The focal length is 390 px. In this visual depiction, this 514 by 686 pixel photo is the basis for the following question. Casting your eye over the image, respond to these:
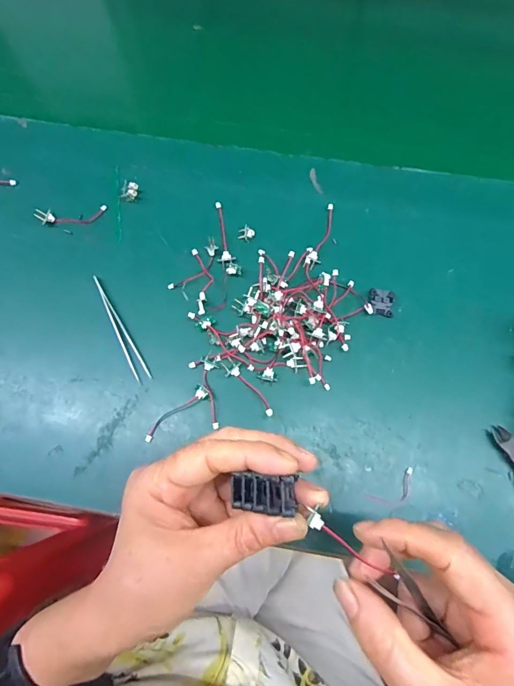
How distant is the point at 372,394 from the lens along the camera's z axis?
12.65 inches

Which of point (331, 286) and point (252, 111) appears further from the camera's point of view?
point (252, 111)

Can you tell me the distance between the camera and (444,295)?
1.143 ft

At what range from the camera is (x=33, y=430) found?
31.6cm

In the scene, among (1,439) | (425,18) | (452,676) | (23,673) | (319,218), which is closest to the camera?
(452,676)

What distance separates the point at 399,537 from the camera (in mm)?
192

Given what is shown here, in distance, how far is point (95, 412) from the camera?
0.319 meters

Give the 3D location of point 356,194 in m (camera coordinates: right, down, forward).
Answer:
(0.096, -0.143, 0.378)

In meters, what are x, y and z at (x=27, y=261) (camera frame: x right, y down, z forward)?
(-0.213, -0.076, 0.366)

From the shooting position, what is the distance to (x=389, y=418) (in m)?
0.316

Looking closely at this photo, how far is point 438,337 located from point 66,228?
0.350 metres

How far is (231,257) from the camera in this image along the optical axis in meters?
0.352

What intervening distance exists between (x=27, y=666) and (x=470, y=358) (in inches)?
14.34

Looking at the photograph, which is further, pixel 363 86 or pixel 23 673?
pixel 363 86

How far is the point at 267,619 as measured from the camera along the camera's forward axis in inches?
17.56

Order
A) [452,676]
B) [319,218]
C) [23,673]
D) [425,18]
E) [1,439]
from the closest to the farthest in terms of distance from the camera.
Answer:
1. [452,676]
2. [23,673]
3. [1,439]
4. [319,218]
5. [425,18]

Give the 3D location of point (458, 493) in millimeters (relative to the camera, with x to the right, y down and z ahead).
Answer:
(152, 114, 297)

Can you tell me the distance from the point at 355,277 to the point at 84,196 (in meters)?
0.269

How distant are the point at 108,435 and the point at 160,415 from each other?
0.144 feet

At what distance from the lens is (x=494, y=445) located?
1.001ft

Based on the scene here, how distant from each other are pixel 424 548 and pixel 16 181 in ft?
1.473

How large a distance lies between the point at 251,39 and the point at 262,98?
0.416 feet
